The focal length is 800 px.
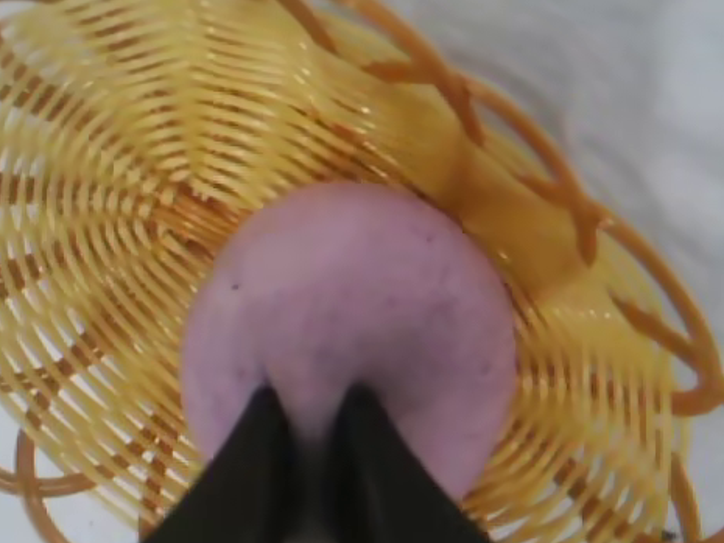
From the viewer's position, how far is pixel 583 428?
0.502ft

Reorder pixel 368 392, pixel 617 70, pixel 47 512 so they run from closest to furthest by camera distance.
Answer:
pixel 368 392 < pixel 617 70 < pixel 47 512

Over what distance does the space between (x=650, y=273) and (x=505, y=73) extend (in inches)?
1.95

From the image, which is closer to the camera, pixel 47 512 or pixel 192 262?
pixel 192 262

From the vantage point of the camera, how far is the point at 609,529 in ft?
0.506

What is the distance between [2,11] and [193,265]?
2.86 inches

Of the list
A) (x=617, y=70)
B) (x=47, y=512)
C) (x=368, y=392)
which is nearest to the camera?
(x=368, y=392)

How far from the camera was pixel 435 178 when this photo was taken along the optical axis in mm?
152

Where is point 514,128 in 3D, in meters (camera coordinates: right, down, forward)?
(0.030, -0.028, 0.159)

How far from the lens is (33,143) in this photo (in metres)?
0.161

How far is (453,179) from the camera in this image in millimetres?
152

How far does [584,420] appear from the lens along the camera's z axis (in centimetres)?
15.2

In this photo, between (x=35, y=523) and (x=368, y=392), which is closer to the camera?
(x=368, y=392)

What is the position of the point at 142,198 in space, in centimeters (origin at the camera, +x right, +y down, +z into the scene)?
(-4.6, -1.5, 16.3)

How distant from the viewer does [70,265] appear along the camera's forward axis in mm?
167

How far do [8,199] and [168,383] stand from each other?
52mm

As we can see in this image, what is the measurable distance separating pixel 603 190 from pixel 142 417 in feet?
0.356

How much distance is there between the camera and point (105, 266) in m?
0.168

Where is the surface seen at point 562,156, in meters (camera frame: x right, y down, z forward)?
(0.040, -0.023, 0.161)

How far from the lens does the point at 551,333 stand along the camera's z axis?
0.494ft

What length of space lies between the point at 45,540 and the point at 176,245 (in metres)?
0.101

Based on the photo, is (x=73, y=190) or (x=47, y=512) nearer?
(x=73, y=190)

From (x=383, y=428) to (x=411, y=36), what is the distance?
0.279 feet
